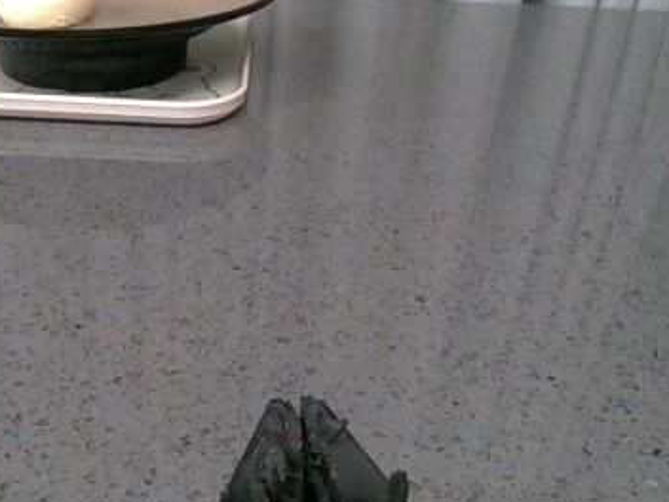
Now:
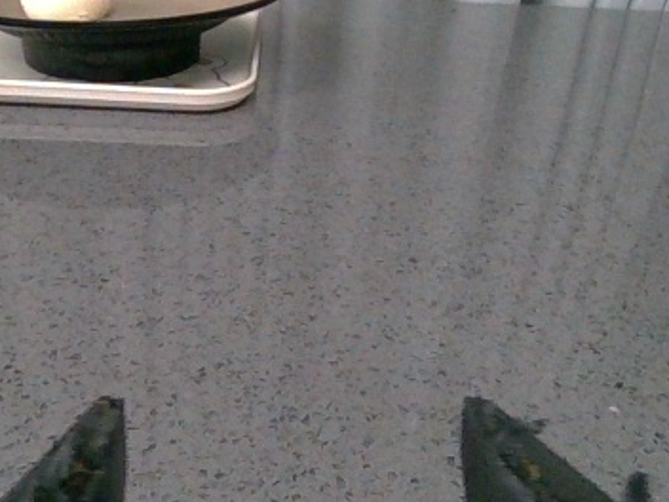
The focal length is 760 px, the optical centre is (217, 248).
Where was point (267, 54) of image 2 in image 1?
[258, 60]
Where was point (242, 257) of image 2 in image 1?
[231, 297]
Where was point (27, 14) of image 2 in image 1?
[2, 19]
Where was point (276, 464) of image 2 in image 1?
out of view
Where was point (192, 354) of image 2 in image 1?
[175, 419]
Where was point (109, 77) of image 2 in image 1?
[89, 86]
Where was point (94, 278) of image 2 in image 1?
[66, 324]
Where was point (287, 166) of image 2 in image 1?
[281, 187]
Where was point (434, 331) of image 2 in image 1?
[446, 387]
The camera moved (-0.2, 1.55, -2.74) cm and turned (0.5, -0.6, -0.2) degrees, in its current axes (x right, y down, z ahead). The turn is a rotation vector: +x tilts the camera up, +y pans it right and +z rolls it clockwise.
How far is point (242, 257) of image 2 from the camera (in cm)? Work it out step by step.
Match in image 1: (231, 297)
Lens distortion: small
With the camera's turn undone = (231, 297) rotated by (-0.5, 0.6, 0.2) degrees = (239, 304)
Disparity in y = 304 - 257 = 47 px
Pixels from centre = 304 - 248 = 56 px
Depth = (focal length * move down - pixels from centre * move ahead) / disparity = (760 * 1.55 - 56 * (-2.74)) / 47 = (1178 - (-153.44)) / 47 = 1331.44 / 47 = 28.3 cm
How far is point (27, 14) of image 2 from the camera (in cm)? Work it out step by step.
Match in image 1: (2, 19)
Lens distortion: small
With the camera's turn undone = (2, 19) rotated by (-0.5, 0.6, 0.2) degrees = (12, 26)
Disparity in x = 12 - 27 = -15 px
Pixels from centre = 12 - 217 = -205 px
Depth = (focal length * move right - pixels from centre * move ahead) / disparity = (760 * (-0.2) - (-205) * (-2.74)) / (-15) = (-152 - 561.7) / (-15) = -713.7 / (-15) = 47.6 cm
